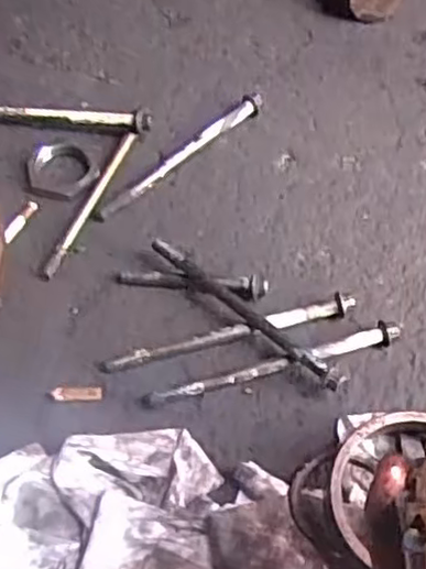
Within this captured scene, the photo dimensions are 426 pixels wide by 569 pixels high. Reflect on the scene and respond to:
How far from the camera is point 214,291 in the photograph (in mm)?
589

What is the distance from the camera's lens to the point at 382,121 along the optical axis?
718mm

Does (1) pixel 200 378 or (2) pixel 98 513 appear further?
(1) pixel 200 378

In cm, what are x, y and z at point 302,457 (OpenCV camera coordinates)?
(6.4, 12.5, 51.7)

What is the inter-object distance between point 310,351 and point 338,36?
391 millimetres

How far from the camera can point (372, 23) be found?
2.595ft

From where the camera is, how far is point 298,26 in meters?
0.789

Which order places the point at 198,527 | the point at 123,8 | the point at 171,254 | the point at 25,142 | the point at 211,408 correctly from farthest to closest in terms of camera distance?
the point at 123,8, the point at 25,142, the point at 171,254, the point at 211,408, the point at 198,527

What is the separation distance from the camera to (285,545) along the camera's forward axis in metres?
0.459

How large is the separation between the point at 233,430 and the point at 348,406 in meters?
0.088

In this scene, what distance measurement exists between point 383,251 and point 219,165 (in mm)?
170

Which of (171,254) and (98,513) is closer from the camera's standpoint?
(98,513)

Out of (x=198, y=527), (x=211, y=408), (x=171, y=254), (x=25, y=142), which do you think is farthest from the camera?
(x=25, y=142)

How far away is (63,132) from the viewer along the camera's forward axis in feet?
2.268

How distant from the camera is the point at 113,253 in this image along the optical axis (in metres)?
0.628

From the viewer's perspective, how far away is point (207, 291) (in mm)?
599

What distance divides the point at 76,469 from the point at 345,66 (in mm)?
491

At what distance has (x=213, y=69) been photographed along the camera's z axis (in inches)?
29.79

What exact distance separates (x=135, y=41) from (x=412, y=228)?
0.342 m

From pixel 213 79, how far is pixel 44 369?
0.347 m

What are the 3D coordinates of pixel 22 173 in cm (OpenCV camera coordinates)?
(-16.4, -9.5, 66.7)

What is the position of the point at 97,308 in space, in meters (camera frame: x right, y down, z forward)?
(-0.092, 0.020, 0.599)

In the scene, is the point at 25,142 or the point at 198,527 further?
the point at 25,142
